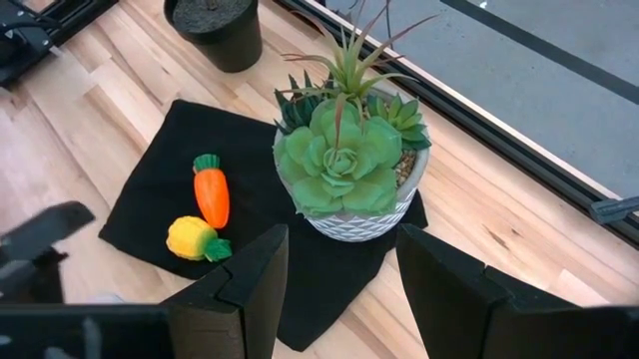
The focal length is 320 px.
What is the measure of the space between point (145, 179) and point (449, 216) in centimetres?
39.4

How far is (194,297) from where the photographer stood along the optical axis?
59 millimetres

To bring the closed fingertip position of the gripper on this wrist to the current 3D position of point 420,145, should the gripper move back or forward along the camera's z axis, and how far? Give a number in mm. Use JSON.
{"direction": "forward", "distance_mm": 156}

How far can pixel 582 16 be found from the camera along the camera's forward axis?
4.795 feet

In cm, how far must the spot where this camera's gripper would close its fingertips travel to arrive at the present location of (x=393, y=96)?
21.0

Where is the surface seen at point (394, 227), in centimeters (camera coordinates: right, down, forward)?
(8.9, 5.2, 37.2)

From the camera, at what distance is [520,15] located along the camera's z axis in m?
1.515

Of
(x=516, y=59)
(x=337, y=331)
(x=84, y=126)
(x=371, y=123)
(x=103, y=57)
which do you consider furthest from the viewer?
(x=516, y=59)

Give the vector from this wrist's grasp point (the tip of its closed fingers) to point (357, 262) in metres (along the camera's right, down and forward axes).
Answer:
(0.035, 0.071, 0.252)

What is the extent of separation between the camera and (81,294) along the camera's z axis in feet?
1.293

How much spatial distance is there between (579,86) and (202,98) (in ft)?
5.106

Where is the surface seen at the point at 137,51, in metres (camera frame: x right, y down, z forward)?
(-0.302, -0.221, 0.540)

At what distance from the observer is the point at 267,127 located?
439 millimetres

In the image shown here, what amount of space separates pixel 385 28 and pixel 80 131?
1484 millimetres

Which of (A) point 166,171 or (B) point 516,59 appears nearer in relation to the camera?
(A) point 166,171

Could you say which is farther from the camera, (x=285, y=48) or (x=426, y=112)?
(x=285, y=48)

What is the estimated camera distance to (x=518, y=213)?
1.215ft

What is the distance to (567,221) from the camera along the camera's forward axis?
362 mm

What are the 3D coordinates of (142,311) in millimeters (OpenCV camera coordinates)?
(-19, 14, 35)

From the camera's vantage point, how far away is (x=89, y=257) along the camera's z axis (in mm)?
411

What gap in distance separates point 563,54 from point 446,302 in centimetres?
179.5

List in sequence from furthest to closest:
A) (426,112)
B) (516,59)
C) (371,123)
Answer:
(516,59)
(426,112)
(371,123)

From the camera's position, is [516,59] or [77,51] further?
[516,59]

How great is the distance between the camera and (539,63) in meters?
1.408

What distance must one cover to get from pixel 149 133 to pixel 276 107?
0.626 feet

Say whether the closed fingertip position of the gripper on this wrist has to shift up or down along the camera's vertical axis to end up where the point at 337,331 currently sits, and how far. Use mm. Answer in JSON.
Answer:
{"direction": "down", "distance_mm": 141}

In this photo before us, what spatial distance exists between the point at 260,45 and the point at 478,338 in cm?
49.6
